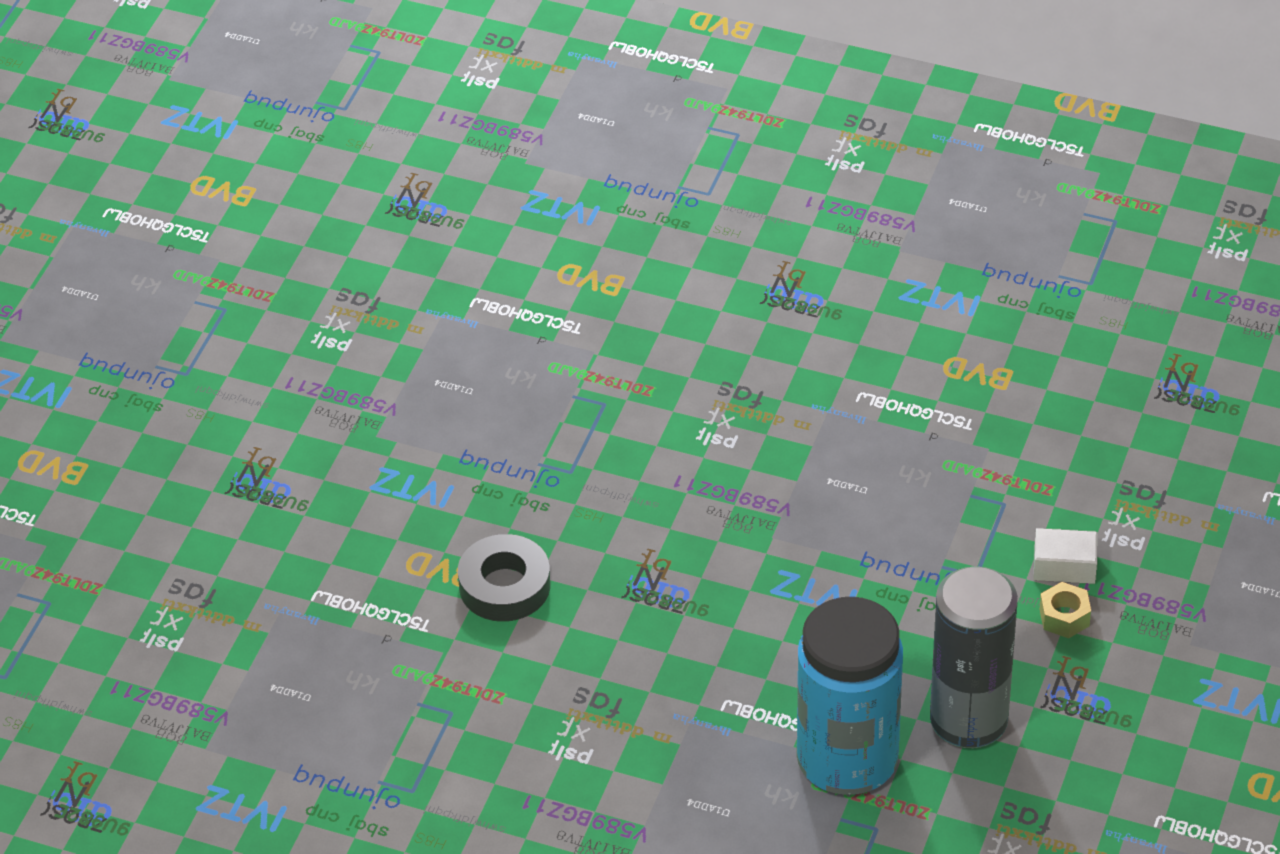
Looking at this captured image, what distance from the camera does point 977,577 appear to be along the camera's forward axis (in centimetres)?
253.9

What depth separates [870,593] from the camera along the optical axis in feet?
8.880

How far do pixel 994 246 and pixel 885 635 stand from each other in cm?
51.9

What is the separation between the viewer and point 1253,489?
276.4 cm

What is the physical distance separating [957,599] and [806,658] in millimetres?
107

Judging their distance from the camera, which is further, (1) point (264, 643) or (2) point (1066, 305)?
(2) point (1066, 305)

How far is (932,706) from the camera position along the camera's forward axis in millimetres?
2606

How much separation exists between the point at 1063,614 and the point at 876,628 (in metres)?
0.209

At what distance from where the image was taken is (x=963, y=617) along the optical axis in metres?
2.516

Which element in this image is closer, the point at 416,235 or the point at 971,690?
the point at 971,690

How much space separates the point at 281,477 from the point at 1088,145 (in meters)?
0.692

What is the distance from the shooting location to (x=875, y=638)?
2505 millimetres

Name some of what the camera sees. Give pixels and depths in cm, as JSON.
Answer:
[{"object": "nut", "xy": [1063, 620], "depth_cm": 266.4}, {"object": "block", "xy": [1065, 556], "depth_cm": 269.4}]

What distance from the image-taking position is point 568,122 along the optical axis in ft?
9.970

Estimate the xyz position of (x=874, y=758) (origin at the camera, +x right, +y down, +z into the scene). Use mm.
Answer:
(155, 219, 2559)

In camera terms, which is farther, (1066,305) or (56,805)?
(1066,305)

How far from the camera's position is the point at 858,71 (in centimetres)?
307.2

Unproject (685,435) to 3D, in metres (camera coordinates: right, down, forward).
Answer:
(0.033, 0.006, 2.811)
